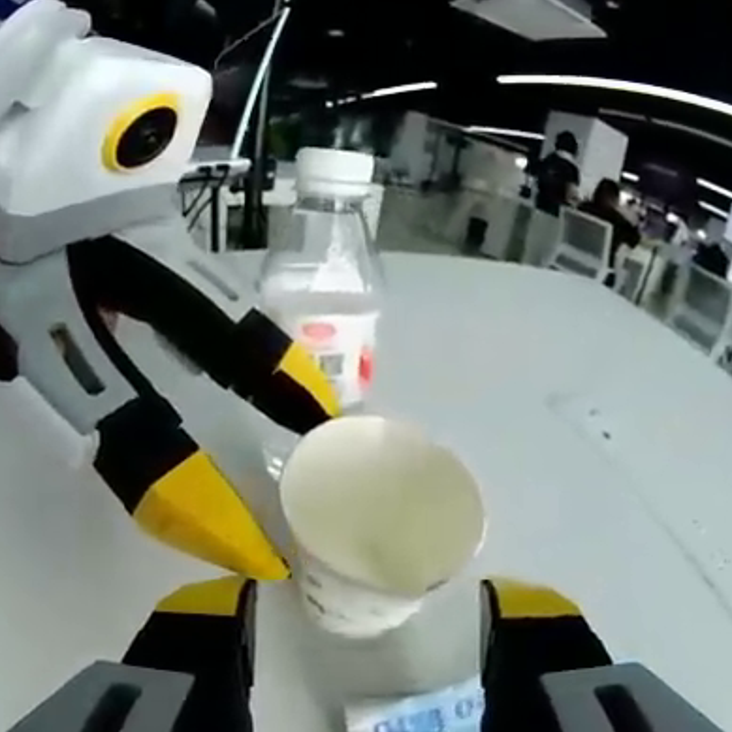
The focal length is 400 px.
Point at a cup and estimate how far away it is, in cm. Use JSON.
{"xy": [379, 522], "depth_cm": 12.4}
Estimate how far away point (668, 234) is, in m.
2.297
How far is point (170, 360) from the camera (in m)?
0.316
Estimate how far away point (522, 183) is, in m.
3.774
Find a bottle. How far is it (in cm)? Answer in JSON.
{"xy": [326, 296], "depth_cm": 15.7}
